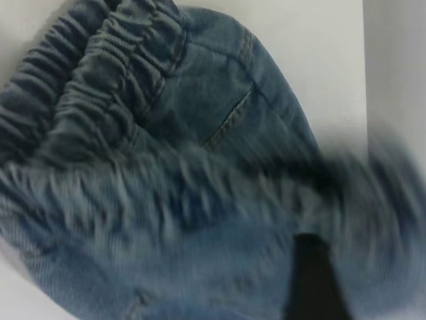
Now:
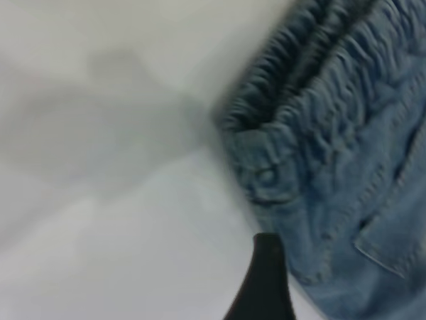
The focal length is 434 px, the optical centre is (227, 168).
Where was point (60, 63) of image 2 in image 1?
out of view
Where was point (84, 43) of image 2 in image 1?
out of view
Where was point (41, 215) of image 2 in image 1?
out of view
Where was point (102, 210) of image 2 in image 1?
out of view
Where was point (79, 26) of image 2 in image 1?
out of view
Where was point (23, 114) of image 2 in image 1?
out of view
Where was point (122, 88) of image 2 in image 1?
out of view
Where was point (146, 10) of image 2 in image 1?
out of view
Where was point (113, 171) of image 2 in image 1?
out of view
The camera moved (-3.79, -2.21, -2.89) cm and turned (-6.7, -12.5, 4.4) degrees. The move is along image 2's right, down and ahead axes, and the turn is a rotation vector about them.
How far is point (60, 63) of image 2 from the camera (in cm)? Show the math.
In image 1: out of view, so can't triangulate
Estimated depth ≈ 14.7 cm
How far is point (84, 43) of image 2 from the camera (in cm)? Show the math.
In image 1: out of view, so can't triangulate
Estimated depth ≈ 15.0 cm
